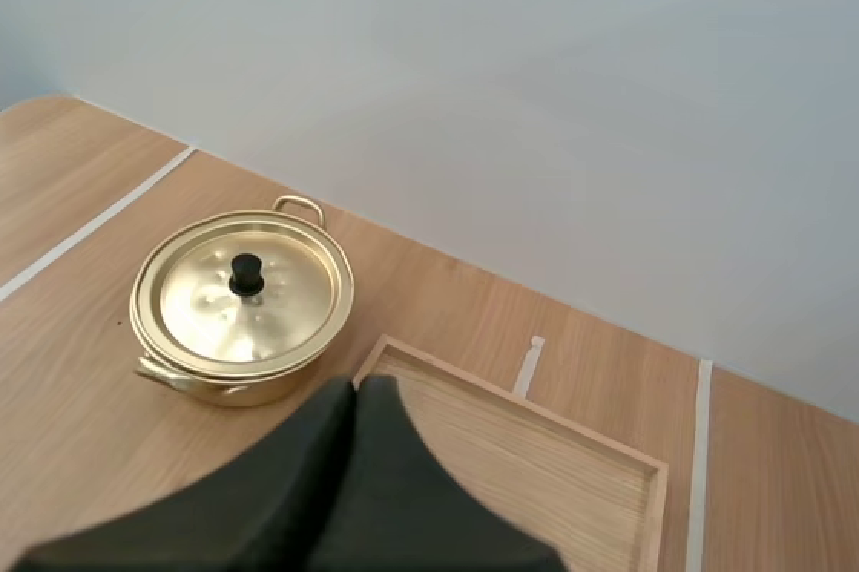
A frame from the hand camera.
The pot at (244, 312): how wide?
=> Width-wise, the pot at (244, 312) comes in at 6.6 inches.
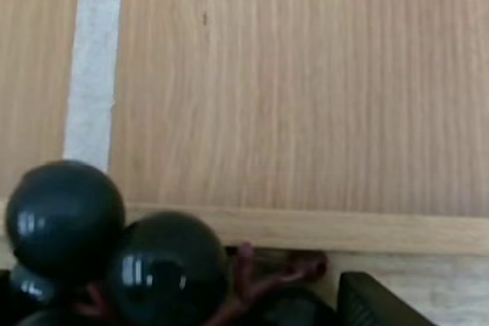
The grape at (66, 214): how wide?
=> Width-wise, the grape at (66, 214) comes in at 0.7 inches.
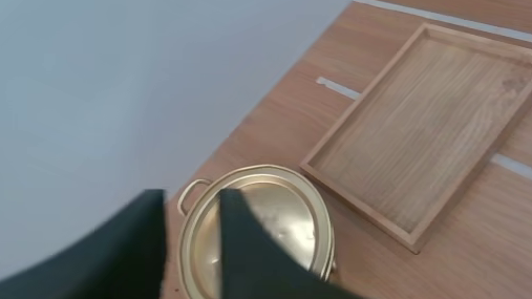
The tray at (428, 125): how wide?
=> Width-wise, the tray at (428, 125) comes in at 6.5 inches.
